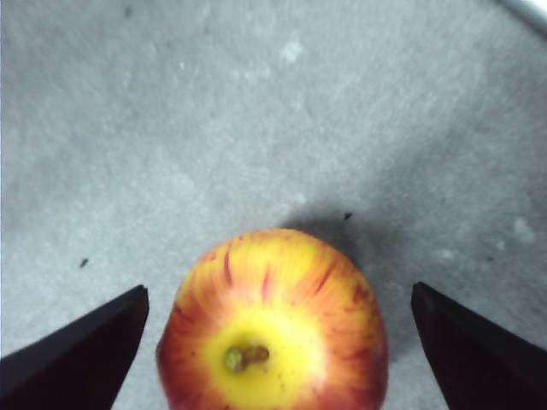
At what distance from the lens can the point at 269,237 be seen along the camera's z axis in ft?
0.374

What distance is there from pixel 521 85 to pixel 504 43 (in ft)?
0.065

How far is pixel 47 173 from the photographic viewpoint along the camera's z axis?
7.32 inches

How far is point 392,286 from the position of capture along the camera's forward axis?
6.22 inches

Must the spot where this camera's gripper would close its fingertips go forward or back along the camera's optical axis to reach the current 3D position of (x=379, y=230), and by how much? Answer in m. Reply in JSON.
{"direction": "forward", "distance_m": 0.038}

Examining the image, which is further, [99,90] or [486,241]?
[99,90]

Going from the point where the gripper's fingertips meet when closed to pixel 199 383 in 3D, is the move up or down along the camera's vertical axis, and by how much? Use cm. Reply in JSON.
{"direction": "down", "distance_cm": 1.8}

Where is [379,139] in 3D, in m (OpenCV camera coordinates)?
(0.043, -0.028, 0.165)

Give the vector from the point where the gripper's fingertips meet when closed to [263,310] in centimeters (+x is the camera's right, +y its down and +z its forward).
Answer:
(-0.5, -0.2, -2.2)

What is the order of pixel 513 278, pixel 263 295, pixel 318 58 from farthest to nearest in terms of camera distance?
1. pixel 318 58
2. pixel 513 278
3. pixel 263 295

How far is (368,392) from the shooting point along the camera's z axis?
0.099 meters

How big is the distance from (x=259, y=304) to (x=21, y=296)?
14.1cm

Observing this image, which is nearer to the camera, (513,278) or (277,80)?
(513,278)

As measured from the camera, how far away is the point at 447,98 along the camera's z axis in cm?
16.3

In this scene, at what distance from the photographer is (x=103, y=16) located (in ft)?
0.627

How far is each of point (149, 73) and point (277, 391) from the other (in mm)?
152

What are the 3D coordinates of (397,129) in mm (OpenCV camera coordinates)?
(50, -32, 165)

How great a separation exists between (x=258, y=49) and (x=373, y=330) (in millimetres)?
134

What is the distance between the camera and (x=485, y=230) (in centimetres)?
15.5

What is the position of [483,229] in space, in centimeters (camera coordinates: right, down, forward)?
(8.1, 1.0, 15.5)

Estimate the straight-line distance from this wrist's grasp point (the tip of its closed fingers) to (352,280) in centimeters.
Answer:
2.6

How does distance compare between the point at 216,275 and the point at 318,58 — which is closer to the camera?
the point at 216,275

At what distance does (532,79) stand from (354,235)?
0.320 ft

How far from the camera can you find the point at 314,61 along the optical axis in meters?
0.173

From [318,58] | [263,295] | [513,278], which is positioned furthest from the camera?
[318,58]

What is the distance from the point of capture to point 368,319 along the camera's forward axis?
10.3 cm

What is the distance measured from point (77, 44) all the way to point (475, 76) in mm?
186
